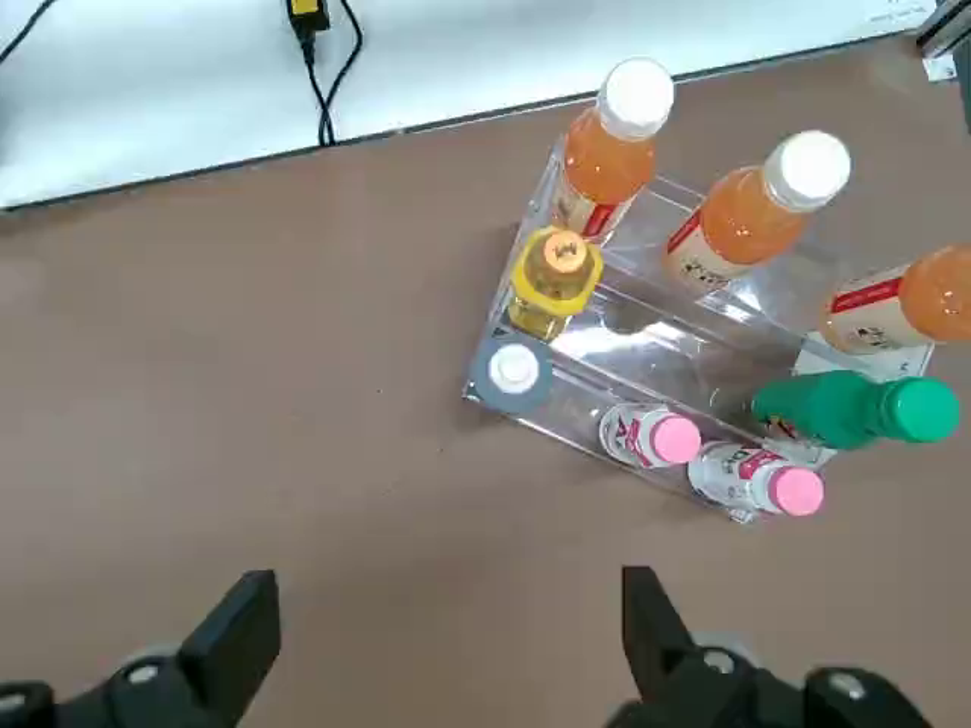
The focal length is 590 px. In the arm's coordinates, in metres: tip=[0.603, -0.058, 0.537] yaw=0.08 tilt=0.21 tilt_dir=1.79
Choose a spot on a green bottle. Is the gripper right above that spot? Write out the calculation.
Green bottle: at (841, 410)
Spot straight below the gripper: (496, 455)
Error right in the image ~ 0.273 m
Error up in the image ~ 0.045 m
Image right, in the arm's axes = (cos(yaw), sin(yaw)) = (cos(0.08), sin(0.08)) = (0.997, 0.080)
Image up, in the arm's axes = (-sin(yaw), cos(yaw)) = (-0.080, 0.997)
Move = error right * image right + error up * image up = 0.273 * (0.997, 0.080) + 0.045 * (-0.080, 0.997) = (0.269, 0.067) m
New position = tip + move = (0.603, -0.058) + (0.269, 0.067) = (0.872, 0.009) m
Distance to move = sqrt(0.269**2 + 0.067**2) = 0.277 m
Lined up (within 0.02 m)? 0.277 >= 0.02, so no
